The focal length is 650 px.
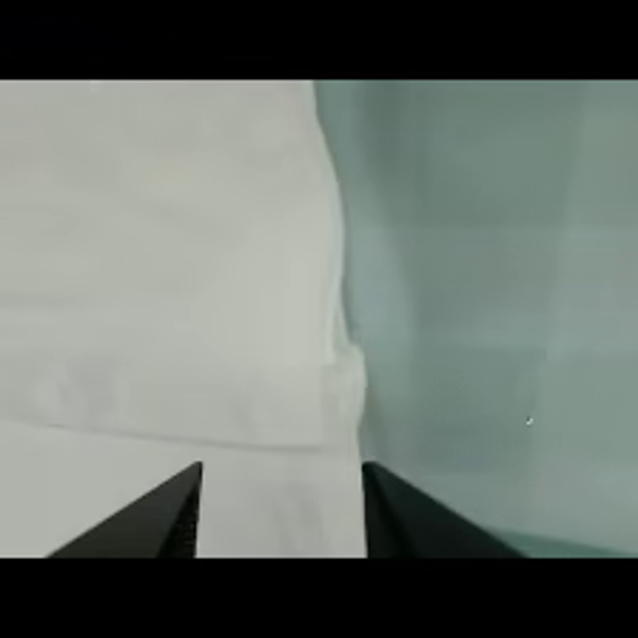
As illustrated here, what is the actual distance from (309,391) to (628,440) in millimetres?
109

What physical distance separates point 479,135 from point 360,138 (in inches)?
1.28

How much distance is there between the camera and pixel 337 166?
192 millimetres

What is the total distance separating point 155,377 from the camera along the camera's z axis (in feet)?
0.922

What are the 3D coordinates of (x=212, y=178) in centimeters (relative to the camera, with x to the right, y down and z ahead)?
(-2.1, -5.7, 21.1)

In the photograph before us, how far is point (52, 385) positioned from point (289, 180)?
0.563 feet

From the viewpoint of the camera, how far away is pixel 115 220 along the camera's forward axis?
0.239 meters

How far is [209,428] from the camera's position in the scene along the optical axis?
287 millimetres

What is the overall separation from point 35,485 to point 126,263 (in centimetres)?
18.0

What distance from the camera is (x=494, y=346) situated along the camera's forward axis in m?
0.209

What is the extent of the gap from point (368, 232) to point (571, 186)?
0.189 feet

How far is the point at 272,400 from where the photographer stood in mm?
261

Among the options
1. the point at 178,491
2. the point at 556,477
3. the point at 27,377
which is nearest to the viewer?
the point at 178,491

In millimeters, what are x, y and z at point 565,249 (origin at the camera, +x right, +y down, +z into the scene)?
(80, -29, 181)

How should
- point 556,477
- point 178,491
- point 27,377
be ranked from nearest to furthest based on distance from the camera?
point 178,491
point 556,477
point 27,377

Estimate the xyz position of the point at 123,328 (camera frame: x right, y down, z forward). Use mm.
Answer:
(-64, -11, 272)

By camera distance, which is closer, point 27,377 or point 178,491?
point 178,491

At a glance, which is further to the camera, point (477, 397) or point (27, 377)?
point (27, 377)

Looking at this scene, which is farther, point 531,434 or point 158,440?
point 158,440

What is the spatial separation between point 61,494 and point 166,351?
0.144 m

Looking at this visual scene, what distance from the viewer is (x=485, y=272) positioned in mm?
194

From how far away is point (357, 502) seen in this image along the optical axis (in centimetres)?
27.7

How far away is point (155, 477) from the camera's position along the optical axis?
1.059ft
